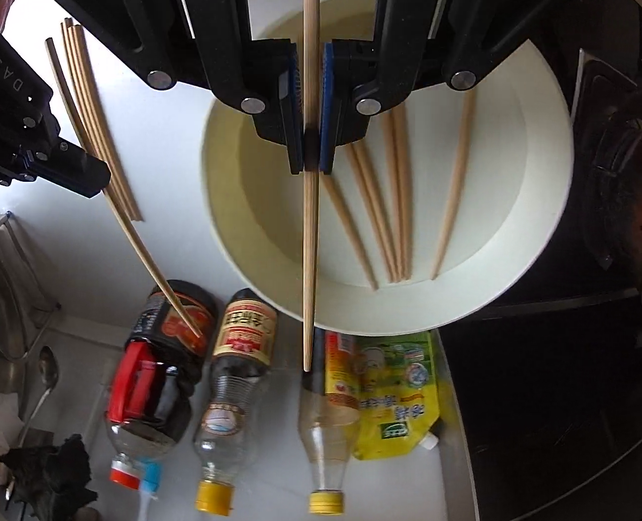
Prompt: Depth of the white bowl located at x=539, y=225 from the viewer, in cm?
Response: 22 cm.

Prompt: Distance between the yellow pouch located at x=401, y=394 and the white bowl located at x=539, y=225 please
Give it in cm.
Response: 27 cm.

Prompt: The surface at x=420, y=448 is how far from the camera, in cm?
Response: 33 cm.

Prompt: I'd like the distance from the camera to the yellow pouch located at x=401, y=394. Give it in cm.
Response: 36 cm.

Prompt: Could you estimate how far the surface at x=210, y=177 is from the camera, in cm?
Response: 20 cm.

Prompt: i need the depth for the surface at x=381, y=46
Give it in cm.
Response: 5 cm.

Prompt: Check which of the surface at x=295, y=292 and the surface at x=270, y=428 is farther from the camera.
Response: The surface at x=270, y=428.

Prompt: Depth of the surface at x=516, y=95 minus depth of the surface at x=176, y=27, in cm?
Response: 14 cm.

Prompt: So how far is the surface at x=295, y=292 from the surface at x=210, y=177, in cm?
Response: 14 cm.

